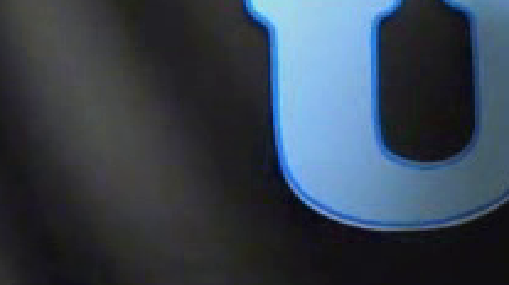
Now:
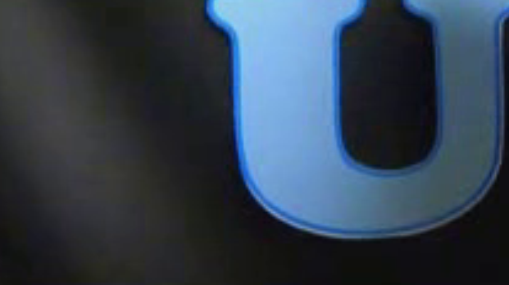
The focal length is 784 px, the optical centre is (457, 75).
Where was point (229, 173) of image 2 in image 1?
[269, 166]
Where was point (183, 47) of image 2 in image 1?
[222, 42]
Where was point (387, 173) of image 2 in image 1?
[425, 165]
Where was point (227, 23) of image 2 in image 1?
[265, 17]
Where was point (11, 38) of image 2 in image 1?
[49, 33]
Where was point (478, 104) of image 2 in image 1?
out of view
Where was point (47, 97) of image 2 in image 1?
[86, 91]
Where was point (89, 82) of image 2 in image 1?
[128, 76]
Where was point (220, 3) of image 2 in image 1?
out of view
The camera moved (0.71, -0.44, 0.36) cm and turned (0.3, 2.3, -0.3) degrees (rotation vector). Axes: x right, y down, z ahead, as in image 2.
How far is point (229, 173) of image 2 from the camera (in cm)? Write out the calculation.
In image 1: (269, 166)
Lens distortion: too large to triangulate
Depth by eye ~ 77.2 cm
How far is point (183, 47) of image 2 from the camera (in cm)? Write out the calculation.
In image 1: (222, 42)
Lens distortion: too large to triangulate
Depth by eye ~ 76.3 cm
